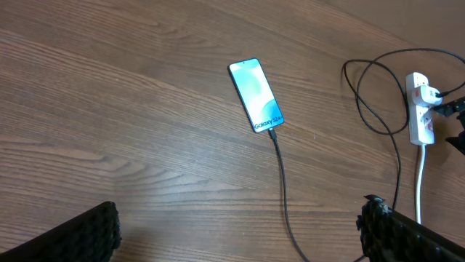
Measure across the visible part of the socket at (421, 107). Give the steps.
Physical size ≈ 5.0 cm
Opposite edges: (409, 109), (428, 107)
Apparent size = sqrt((428 - 409)^2 + (109 - 107)^2) = 19 px
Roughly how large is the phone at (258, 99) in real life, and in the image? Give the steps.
Physical size ≈ 15.5 cm
Opposite edges: (242, 61), (270, 127)
Apparent size = sqrt((270 - 242)^2 + (127 - 61)^2) = 72 px
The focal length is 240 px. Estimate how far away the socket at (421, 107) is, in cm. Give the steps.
Depth = focal length * physical size / apparent size = 240 * 5.0 / 19 = 63.2 cm
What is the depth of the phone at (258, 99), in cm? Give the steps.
Depth = focal length * physical size / apparent size = 240 * 15.5 / 72 = 51.7 cm
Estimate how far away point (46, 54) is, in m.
0.40
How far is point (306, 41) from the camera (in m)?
0.59
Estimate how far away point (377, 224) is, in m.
0.09
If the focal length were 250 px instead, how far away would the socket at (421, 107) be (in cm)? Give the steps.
Depth = focal length * physical size / apparent size = 250 * 5.0 / 19 = 65.8 cm
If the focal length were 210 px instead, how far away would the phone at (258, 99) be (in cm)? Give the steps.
Depth = focal length * physical size / apparent size = 210 * 15.5 / 72 = 45.2 cm
